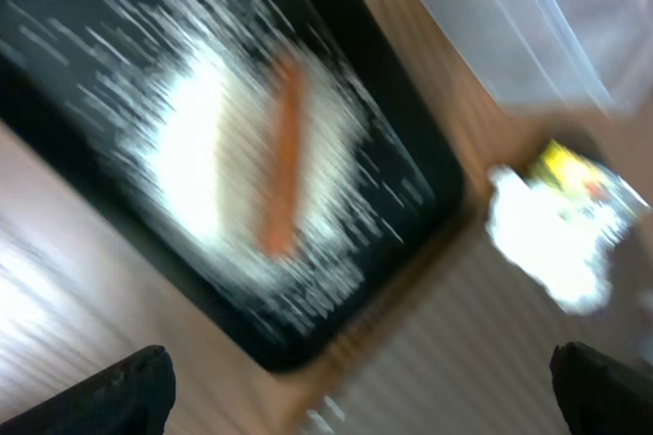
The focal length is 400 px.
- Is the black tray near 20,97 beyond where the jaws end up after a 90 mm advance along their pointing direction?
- Yes
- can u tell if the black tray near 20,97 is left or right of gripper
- left
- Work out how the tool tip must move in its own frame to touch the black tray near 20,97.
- 171 mm left, then 41 mm up, then 137 mm forward
